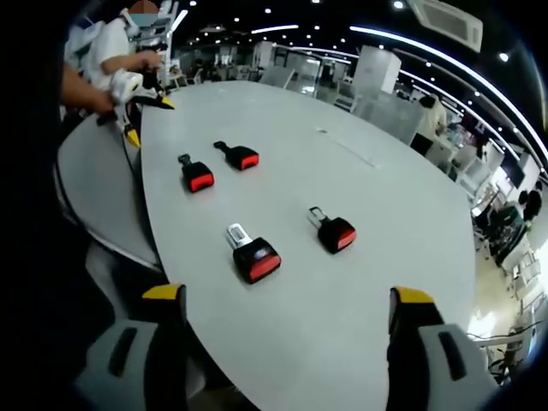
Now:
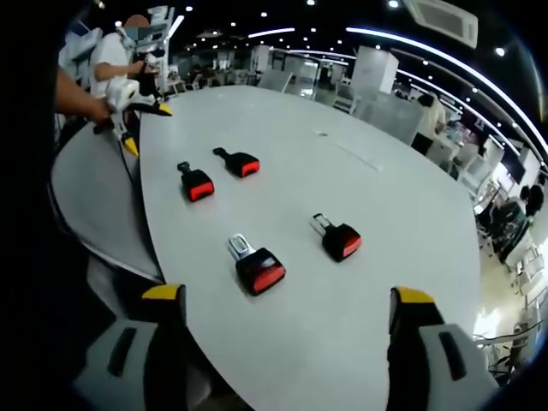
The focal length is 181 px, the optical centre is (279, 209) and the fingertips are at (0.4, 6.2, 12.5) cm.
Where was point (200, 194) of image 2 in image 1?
[200, 186]
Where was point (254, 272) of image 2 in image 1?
[251, 260]
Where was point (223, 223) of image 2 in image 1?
[221, 214]
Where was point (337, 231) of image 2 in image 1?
[332, 224]
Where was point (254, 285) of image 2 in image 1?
[251, 273]
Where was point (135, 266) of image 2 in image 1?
[135, 253]
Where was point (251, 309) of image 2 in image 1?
[247, 298]
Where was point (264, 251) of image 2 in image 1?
[260, 240]
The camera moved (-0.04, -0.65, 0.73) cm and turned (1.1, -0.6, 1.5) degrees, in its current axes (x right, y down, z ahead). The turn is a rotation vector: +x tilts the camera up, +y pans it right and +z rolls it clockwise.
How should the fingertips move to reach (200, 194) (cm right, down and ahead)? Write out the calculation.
In image 1: (200, 186)
Lens distortion: small
With the camera's turn undone = (200, 186) rotated by (-1.1, 0.6, -1.5) degrees = (202, 192)
Disparity in x = 202 − 200 = 2 px, too small to triangulate
Depth ≈ 29.7 cm
Right of the camera ≈ -13.8 cm
Down from the camera ≈ -2.5 cm
From the fingertips = (right, down, depth) − fingertips = (-13.8, -2.5, 29.7) − (0.4, 6.2, 12.5) = (-14.2, -8.7, 17.2) cm
Between the fingers? no
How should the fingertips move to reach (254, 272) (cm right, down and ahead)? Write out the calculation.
In image 1: (251, 260)
Lens distortion: small
With the camera's turn undone = (251, 260) rotated by (-1.1, 0.6, -1.5) degrees = (254, 264)
Disparity in y = 264 − 272 = -8 px, too small to triangulate
Depth ≈ 19.9 cm
Right of the camera ≈ -2.9 cm
Down from the camera ≈ 7.3 cm
From the fingertips = (right, down, depth) − fingertips = (-2.9, 7.3, 19.9) − (0.4, 6.2, 12.5) = (-3.3, 1.1, 7.4) cm
Between the fingers? no
